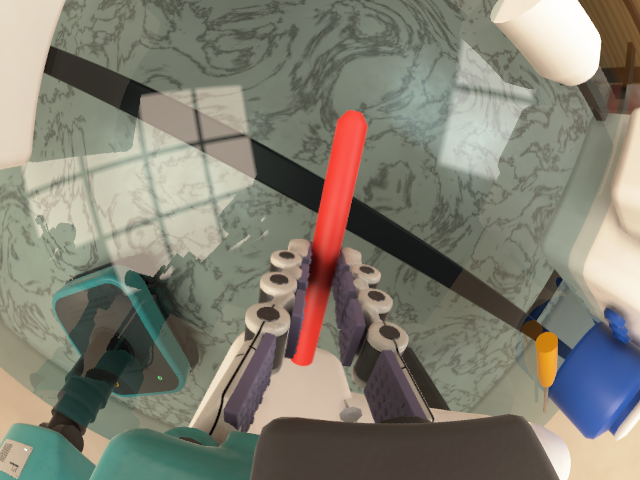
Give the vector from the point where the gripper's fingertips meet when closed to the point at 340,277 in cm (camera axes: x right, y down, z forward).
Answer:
(0.9, 0.0, -0.5)

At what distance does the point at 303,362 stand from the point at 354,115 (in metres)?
0.150

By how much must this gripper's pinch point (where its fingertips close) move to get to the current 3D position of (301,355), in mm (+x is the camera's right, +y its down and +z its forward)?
(-13, 55, 22)

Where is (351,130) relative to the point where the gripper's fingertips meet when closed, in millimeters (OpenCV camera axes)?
(14, -73, -17)

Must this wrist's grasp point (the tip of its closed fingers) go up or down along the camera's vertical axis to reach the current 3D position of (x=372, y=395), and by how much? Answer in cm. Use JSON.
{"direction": "down", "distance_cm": 3.4}

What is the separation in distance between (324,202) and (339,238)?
2.1cm

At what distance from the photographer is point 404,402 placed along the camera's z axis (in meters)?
0.066

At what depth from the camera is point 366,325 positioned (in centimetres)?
10.5

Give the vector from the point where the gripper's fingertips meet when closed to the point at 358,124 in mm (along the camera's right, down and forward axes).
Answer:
(18, -76, -18)

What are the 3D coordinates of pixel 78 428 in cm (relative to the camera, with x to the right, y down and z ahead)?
(-68.4, 53.4, 46.4)

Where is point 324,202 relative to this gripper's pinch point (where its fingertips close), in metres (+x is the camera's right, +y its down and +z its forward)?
(0.001, -0.038, -0.003)

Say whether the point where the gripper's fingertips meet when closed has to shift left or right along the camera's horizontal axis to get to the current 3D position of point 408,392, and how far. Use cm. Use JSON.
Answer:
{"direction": "right", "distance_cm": 2.3}

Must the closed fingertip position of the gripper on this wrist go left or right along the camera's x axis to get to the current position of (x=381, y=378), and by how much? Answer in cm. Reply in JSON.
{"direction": "right", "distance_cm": 1.8}

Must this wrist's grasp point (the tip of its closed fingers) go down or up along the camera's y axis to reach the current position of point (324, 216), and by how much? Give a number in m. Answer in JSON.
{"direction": "up", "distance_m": 0.031}

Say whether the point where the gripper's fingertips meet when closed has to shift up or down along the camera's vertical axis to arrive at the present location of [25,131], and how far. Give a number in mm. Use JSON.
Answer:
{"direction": "up", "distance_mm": 129}

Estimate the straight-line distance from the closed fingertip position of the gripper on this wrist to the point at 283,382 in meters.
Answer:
0.118

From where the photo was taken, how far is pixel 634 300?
0.786 feet

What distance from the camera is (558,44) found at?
0.166 metres

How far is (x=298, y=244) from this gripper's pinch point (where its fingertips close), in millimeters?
21
